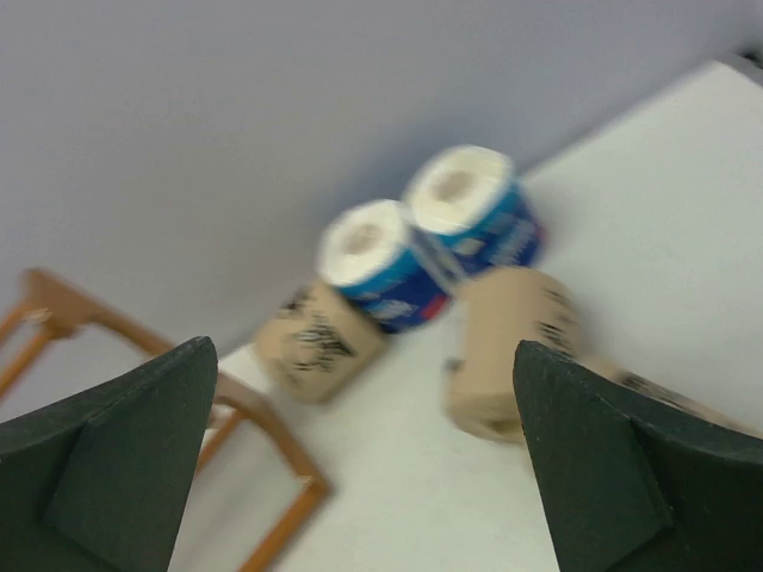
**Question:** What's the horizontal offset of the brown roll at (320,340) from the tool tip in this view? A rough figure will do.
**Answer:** 5cm to the left

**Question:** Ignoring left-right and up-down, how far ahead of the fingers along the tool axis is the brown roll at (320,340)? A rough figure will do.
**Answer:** roughly 22cm

